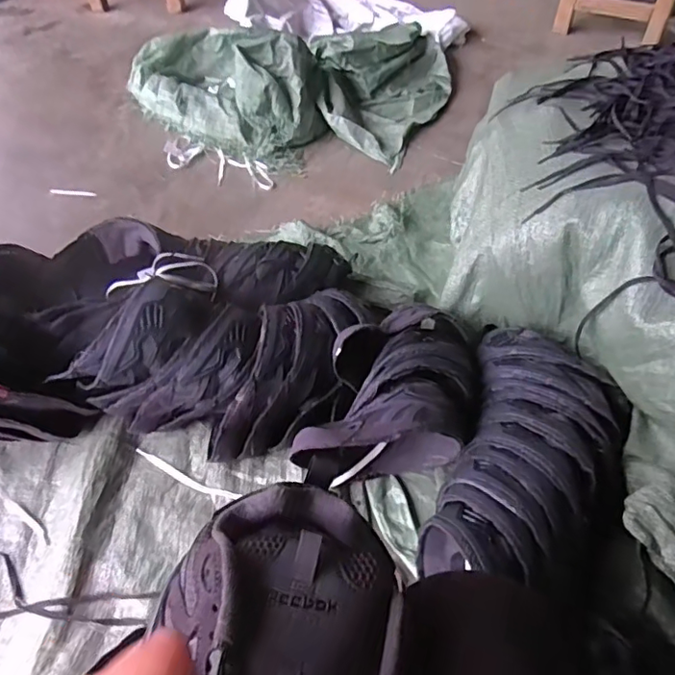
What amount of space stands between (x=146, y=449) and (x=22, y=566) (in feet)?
0.69

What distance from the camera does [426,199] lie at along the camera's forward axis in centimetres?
117.7

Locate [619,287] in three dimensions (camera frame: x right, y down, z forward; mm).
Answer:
(338, -60, 680)

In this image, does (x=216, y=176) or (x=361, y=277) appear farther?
(x=216, y=176)

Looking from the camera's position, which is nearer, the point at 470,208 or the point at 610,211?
the point at 610,211

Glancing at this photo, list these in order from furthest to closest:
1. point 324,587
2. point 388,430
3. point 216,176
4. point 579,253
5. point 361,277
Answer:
point 216,176 > point 361,277 > point 579,253 > point 388,430 > point 324,587

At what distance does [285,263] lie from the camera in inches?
34.45

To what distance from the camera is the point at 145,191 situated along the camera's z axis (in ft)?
4.17

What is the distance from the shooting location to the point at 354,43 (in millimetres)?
1413

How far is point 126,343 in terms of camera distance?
0.71 m

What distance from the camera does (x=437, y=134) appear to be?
1353 mm

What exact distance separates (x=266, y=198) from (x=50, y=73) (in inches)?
34.99

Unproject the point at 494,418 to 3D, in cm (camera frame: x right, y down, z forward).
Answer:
(20.0, 10.4, 72.3)

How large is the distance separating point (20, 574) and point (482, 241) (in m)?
0.77

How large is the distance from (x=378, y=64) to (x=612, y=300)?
1016mm

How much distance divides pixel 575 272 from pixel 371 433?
1.131 feet

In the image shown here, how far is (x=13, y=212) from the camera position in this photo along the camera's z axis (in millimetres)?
1249

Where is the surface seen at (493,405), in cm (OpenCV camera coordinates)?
(20.6, 8.9, 74.8)

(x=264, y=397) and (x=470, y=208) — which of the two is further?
(x=470, y=208)

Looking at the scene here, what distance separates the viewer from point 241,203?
4.061 ft

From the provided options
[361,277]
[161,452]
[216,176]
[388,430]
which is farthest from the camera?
[216,176]

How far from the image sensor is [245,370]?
2.420 feet

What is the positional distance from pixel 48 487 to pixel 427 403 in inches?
21.79
